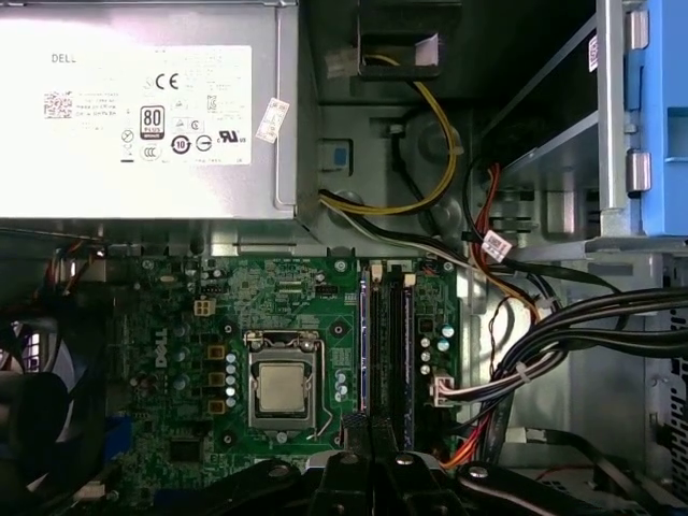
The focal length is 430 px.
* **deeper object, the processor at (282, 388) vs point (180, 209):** processor at (282, 388)
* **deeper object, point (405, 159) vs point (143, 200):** point (405, 159)
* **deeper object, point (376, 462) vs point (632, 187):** point (632, 187)
